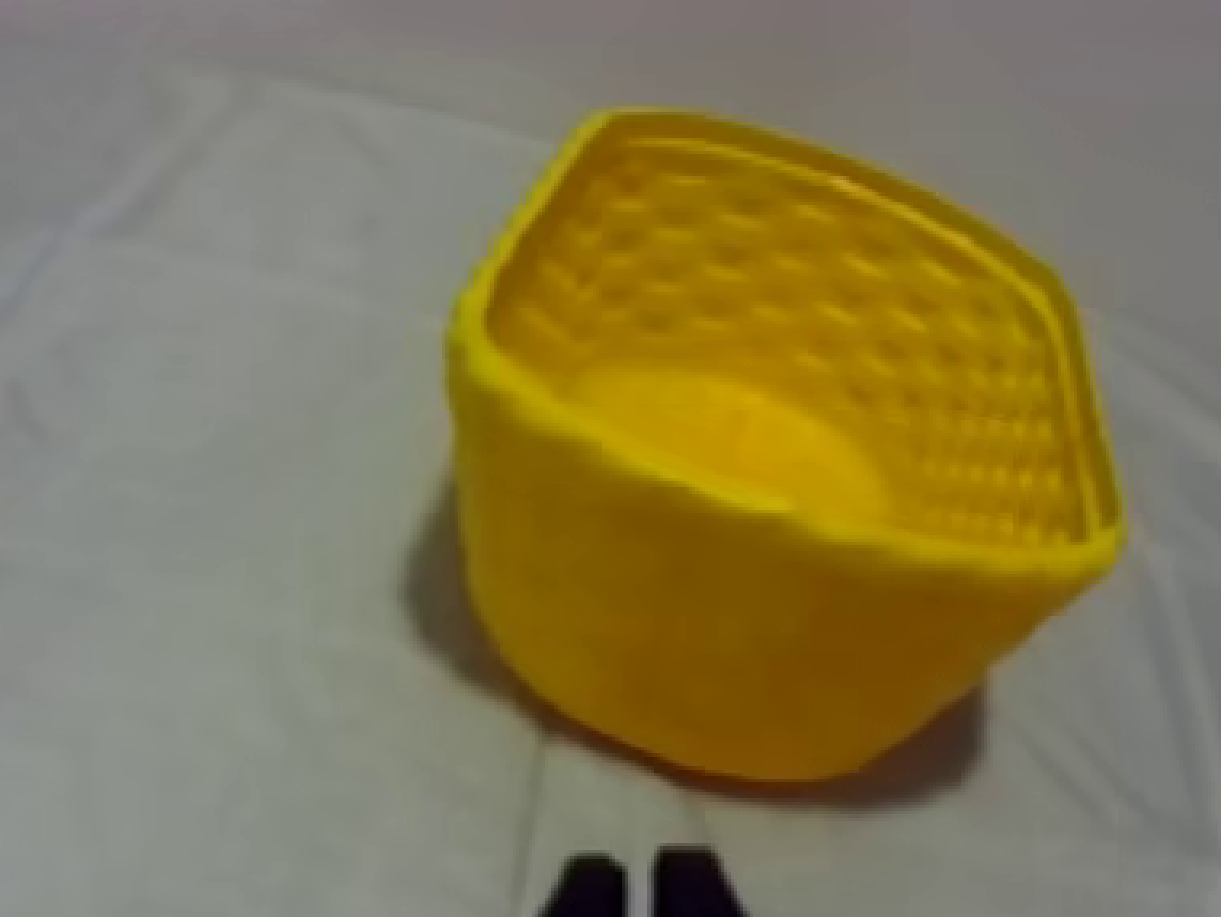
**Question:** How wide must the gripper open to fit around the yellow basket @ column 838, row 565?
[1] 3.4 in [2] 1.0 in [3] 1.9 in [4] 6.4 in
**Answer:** [4] 6.4 in

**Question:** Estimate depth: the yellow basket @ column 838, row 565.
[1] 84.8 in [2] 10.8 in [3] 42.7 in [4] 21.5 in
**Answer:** [2] 10.8 in

